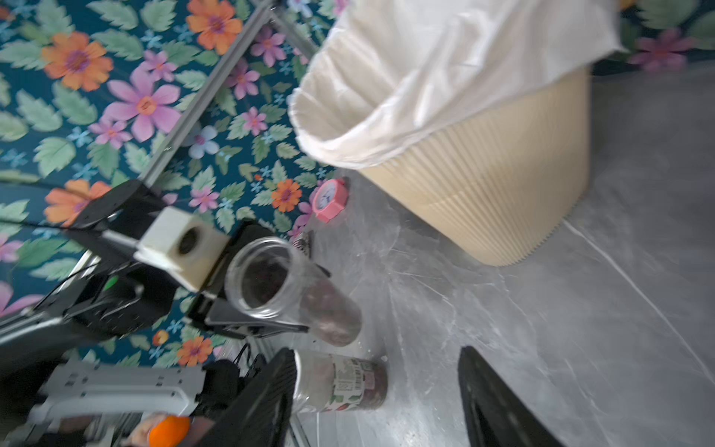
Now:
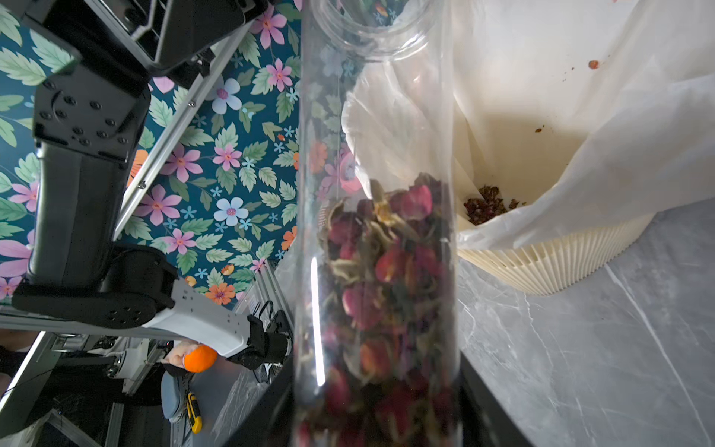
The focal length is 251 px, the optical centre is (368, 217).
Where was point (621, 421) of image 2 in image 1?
[614, 370]
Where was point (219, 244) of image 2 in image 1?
hidden
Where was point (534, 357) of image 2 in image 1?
[516, 329]
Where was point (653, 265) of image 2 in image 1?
[604, 210]
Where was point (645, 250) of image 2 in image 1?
[595, 199]
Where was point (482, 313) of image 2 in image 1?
[460, 299]
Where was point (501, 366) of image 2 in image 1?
[486, 348]
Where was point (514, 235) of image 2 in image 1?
[408, 103]
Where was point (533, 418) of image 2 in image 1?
[527, 396]
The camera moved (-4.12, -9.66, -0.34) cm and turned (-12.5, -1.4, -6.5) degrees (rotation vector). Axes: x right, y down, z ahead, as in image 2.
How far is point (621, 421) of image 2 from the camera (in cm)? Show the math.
In image 1: (614, 370)
Lens distortion: small, but non-square pixels can throw off triangulation
Estimated depth ≈ 27.6 cm
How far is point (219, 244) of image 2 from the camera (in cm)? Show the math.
In image 1: hidden, so can't triangulate
Estimated depth ≈ 75.8 cm
